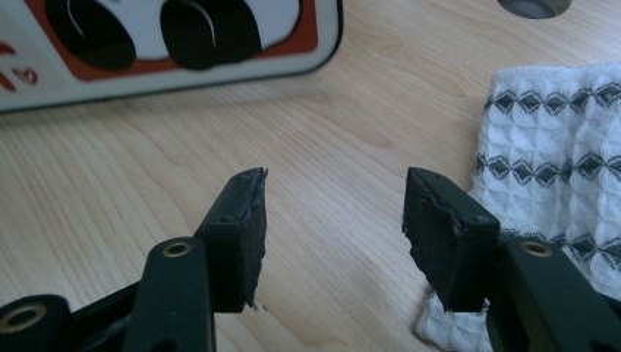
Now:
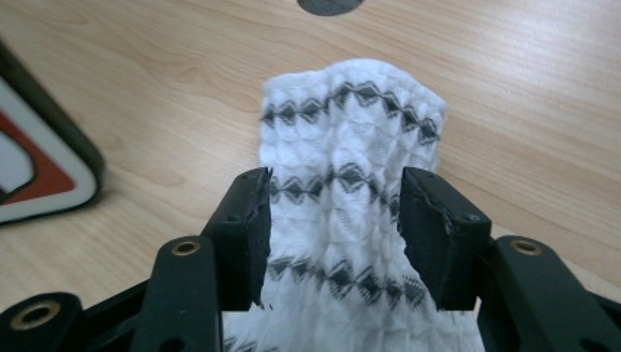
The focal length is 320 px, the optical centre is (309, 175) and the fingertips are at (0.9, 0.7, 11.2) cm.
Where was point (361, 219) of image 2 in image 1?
out of view
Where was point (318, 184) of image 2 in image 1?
[548, 170]
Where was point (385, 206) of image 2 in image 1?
out of view
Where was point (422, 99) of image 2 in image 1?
out of view
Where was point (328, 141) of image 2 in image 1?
[585, 133]
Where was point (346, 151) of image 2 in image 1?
[616, 145]
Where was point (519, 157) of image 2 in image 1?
out of view
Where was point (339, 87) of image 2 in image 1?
[603, 86]
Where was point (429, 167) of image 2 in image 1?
out of view
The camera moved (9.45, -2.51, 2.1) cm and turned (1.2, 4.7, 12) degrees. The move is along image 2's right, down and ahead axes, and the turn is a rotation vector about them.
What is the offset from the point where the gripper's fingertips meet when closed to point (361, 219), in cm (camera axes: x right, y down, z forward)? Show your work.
In image 1: out of view, so can't triangulate
Depth by eye ≈ 10.7 cm
Right of the camera = (x - centre x) × depth / focal length = (361 - 309) × 10.7 / 320 = 1.7 cm
Down from the camera = (y - centre y) × depth / focal length = (219 - 175) × 10.7 / 320 = 1.5 cm
Offset = (right, down, depth) - fingertips = (1.7, 1.5, 10.7) - (0.9, 0.7, 11.2) = (0.8, 0.8, -0.5) cm
Between the fingers? yes
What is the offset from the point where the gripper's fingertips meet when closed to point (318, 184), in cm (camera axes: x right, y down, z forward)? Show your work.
In image 1: (548, 170)
Lens distortion: small
With the camera's turn undone = (548, 170) rotated by (-1.2, -4.7, -12) degrees = (504, 133)
Disparity in x = 504 - 318 = 186 px
Pixels from centre = 504 - 309 = 195 px
Depth = (focal length × move right - pixels from centre × move ahead) / disparity = (320 × 9.45 - 195 × 2.1) / 186 = (3024 - 409.5) / 186 = 2614.5 / 186 = 14.1 cm
Right of the camera = (x - centre x) × depth / focal length = (318 - 309) × 14.1 / 320 = 0.4 cm
Down from the camera = (y - centre y) × depth / focal length = (184 - 175) × 14.1 / 320 = 0.4 cm
Offset = (right, down, depth) - fingertips = (0.4, 0.4, 14.1) - (0.9, 0.7, 11.2) = (-0.5, -0.3, 2.9) cm
Between the fingers? no
